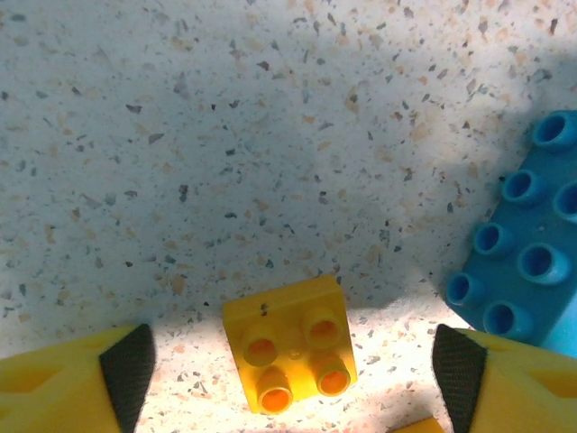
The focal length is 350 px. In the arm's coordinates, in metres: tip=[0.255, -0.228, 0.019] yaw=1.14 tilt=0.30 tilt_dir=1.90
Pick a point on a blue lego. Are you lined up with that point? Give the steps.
Blue lego: at (514, 290)
Spot straight below the gripper: (293, 345)
Error right in the picture: about 0.054 m
Error up in the picture: about 0.016 m
Picture right, in the arm's axes = (cos(yaw), sin(yaw)) = (cos(1.14), sin(1.14)) = (0.418, 0.909)
Picture up, in the arm's axes = (-sin(yaw), cos(yaw)) = (-0.909, 0.418)
Move = error right * picture right + error up * picture up = 0.054 * (0.418, 0.909) + 0.016 * (-0.909, 0.418) = (0.008, 0.056) m
Goal = tip + move = (0.255, -0.228) + (0.008, 0.056) = (0.263, -0.172) m
Distance to move = sqrt(0.008^2 + 0.056^2) = 0.057 m
Lined up (within 0.02 m)? 0.057 >= 0.02, so no
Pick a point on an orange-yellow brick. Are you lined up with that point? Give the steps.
Orange-yellow brick: at (287, 333)
Spot straight below the gripper: (293, 345)
Error right in the picture: about -0.002 m
Error up in the picture: about 0.005 m
Picture right, in the arm's axes = (cos(yaw), sin(yaw)) = (cos(1.14), sin(1.14)) = (0.418, 0.909)
Picture up, in the arm's axes = (-sin(yaw), cos(yaw)) = (-0.909, 0.418)
Move = error right * picture right + error up * picture up = -0.002 * (0.418, 0.909) + 0.005 * (-0.909, 0.418) = (-0.005, 0.000) m
Goal = tip + move = (0.255, -0.228) + (-0.005, 0.000) = (0.250, -0.228) m
Distance to move = sqrt((-0.005)^2 + 0.000^2) = 0.005 m
Lined up (within 0.02 m)? 0.005 < 0.02, so yes
